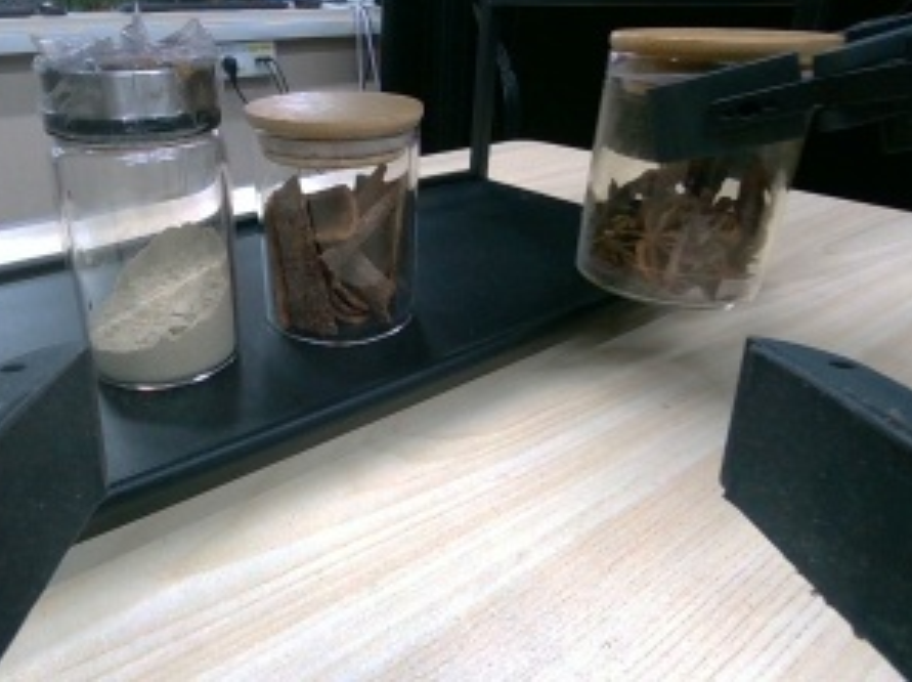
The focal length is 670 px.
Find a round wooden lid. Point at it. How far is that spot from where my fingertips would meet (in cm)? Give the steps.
Where the fingertips would meet: at (415, 358), depth ≈ 11.4 cm
Round wooden lid: at (348, 115), depth ≈ 23.4 cm
Forward = object depth - fingertip depth = 23.4 - 11.4 = 12.0 cm
Right of the fingertips ≈ -1.3 cm
Down from the fingertips ≈ -7.7 cm
Straight-line distance = √(forward² + right² + down²) = √(12.0² + (-1.3)² + (-7.7)²) = 14.3 cm
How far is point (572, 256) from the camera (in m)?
0.347
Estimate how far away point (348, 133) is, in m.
0.224
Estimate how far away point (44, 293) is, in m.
0.311
